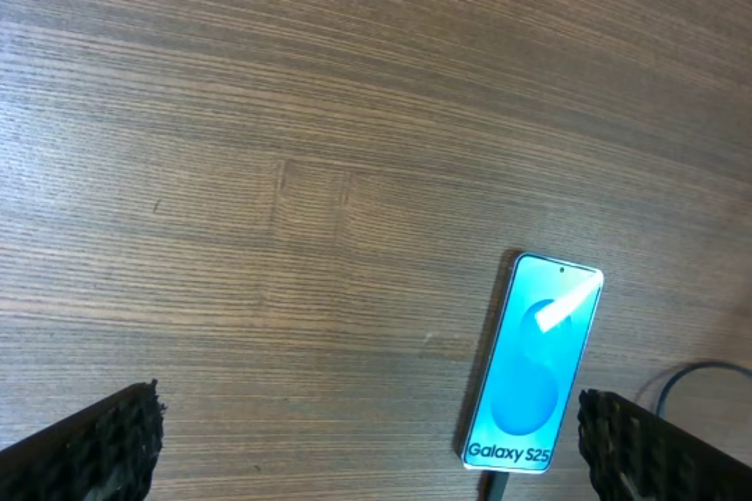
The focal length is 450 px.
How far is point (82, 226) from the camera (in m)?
0.222
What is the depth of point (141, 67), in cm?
22.1
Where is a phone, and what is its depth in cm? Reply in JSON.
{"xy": [553, 291], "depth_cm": 29.5}
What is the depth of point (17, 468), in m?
0.060
